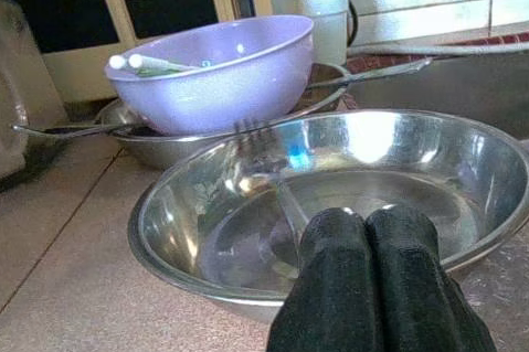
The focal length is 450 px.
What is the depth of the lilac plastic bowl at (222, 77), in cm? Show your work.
Actual size ≈ 12.0 cm
Endpoints: (123, 100), (311, 58)
Apparent size = √((311 − 123)² + (100 − 58)²) = 193 px
Depth = focal length × actual size ÷ apparent size = 450 × 12.0 ÷ 193 = 28.0 cm
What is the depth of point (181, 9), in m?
0.371
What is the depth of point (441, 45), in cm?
50.7
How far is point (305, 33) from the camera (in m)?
0.279
